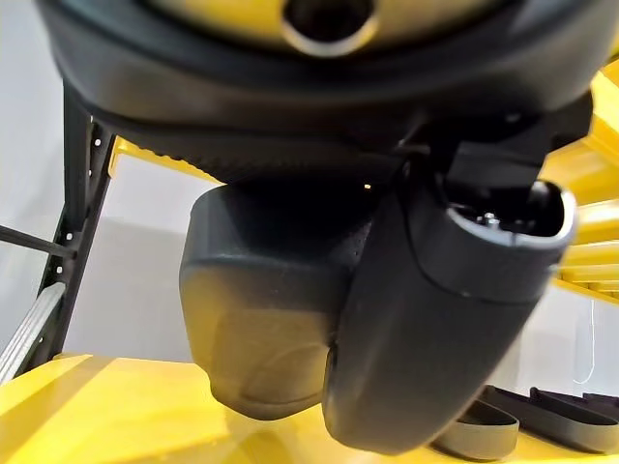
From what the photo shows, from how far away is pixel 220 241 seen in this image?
3.15 inches

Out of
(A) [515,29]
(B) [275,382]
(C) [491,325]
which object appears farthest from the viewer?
(B) [275,382]

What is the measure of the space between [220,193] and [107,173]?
60.2 centimetres

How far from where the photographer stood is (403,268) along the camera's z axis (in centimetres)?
6.3

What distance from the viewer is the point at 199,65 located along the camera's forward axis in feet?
0.147

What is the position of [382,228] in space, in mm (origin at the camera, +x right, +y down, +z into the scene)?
(14, -4, 69)

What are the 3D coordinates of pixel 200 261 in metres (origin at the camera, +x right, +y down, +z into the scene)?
(-0.032, 0.004, 0.079)

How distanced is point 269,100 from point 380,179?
3.6 cm

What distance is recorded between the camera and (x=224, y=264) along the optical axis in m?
0.077

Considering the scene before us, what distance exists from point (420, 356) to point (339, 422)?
1.60 inches

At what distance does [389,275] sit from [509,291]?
23mm

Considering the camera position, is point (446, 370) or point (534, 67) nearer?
point (534, 67)

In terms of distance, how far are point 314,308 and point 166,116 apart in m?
0.056

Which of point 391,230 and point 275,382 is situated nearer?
point 391,230

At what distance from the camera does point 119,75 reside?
0.045 m

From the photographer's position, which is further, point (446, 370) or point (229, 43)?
point (446, 370)

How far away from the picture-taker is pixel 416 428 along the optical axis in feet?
0.268

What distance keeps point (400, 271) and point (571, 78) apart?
4.4cm

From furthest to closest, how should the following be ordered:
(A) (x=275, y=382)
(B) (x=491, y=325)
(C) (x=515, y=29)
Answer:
(A) (x=275, y=382) → (B) (x=491, y=325) → (C) (x=515, y=29)

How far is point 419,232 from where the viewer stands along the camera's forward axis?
6.0 cm

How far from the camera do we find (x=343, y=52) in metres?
0.043

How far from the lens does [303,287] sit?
7.9 centimetres

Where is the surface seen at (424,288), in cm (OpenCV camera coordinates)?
(2.1, 0.9, 6.1)
